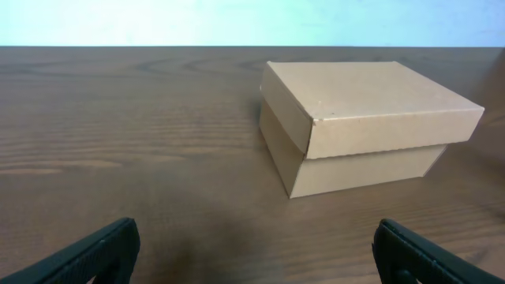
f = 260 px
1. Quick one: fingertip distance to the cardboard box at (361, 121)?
6.8 inches.
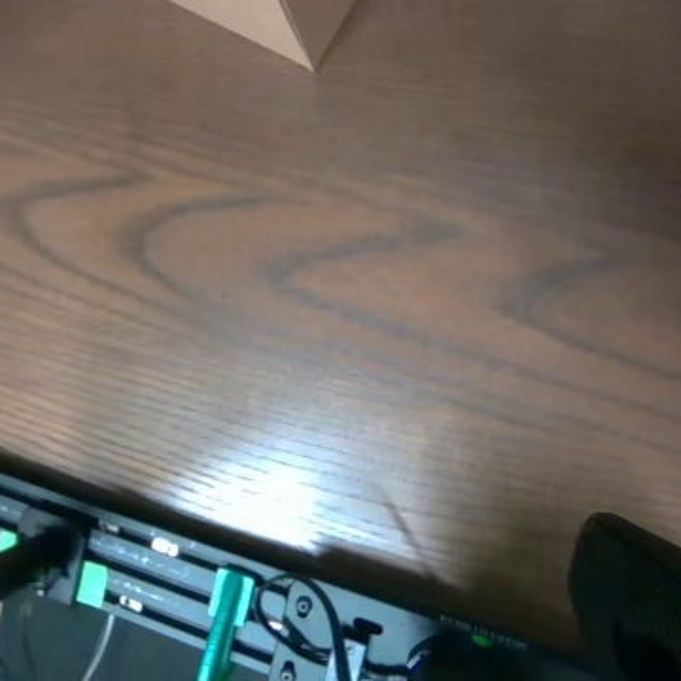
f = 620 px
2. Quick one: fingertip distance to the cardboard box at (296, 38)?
12.8 inches.
